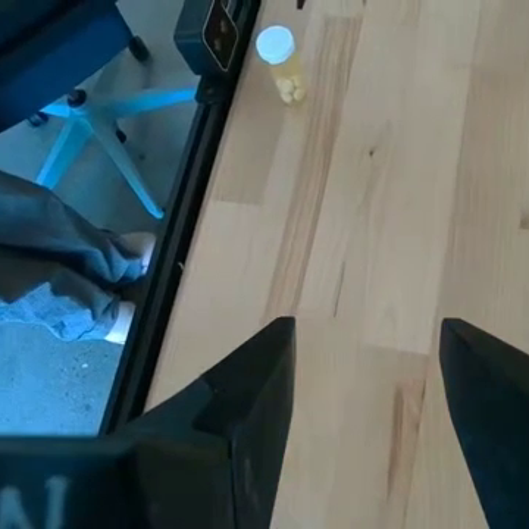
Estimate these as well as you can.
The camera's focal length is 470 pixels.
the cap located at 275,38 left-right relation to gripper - left
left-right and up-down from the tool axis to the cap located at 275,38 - left by 1.9 inches / up by 3.4 inches
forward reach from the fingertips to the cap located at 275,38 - 10.7 inches
